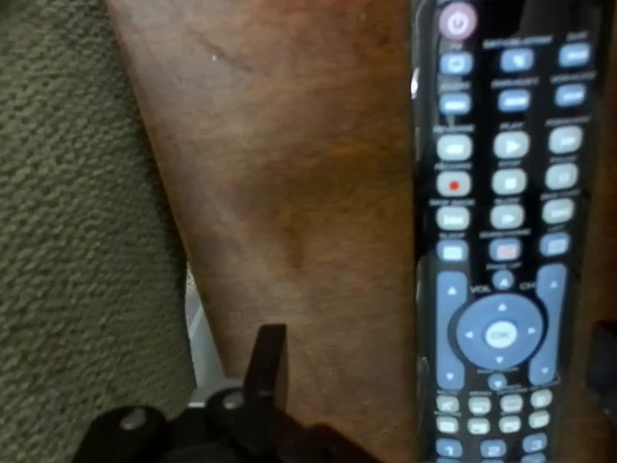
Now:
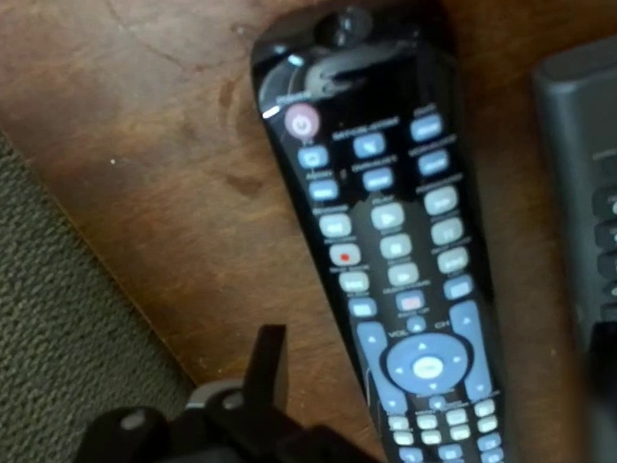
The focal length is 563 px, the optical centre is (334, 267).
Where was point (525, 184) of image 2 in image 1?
[615, 167]
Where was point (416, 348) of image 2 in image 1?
[495, 309]
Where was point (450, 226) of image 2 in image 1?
[566, 171]
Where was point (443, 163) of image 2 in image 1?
[580, 97]
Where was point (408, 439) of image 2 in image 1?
[452, 426]
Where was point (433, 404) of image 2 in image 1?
[492, 383]
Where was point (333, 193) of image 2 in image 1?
[465, 108]
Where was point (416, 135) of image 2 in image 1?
[564, 60]
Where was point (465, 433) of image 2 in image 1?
[515, 425]
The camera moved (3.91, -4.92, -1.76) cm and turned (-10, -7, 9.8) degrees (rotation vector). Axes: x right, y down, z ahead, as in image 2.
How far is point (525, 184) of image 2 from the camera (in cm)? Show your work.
Match in image 1: (615, 167)
Lens distortion: small
Corrected for the turn = (615, 167) rotated by (10, 7, -9.8) degrees = (693, -10)
Disparity in y = -10 − 184 = -194 px
Pixels from centre = -10 − 267 = -277 px
Depth = (focal length × move down − pixels from centre × move ahead) ÷ disparity = (563 × (-4.92) − (-277) × (-1.76)) ÷ (-194) = (-2769.96 − 487.52) ÷ (-194) = -3257.48 ÷ (-194) = 16.8 cm
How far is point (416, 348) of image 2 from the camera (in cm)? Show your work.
Match in image 1: (495, 309)
Lens distortion: small
Corrected for the turn = (495, 309) rotated by (10, 7, -9.8) degrees = (570, 175)
Disparity in y = 175 − 348 = -173 px
Pixels from centre = 175 − 267 = -92 px
Depth = (focal length × move down − pixels from centre × move ahead) ÷ disparity = (563 × (-4.92) − (-92) × (-1.76)) ÷ (-173) = (-2769.96 − 161.92) ÷ (-173) = -2931.88 ÷ (-173) = 16.9 cm
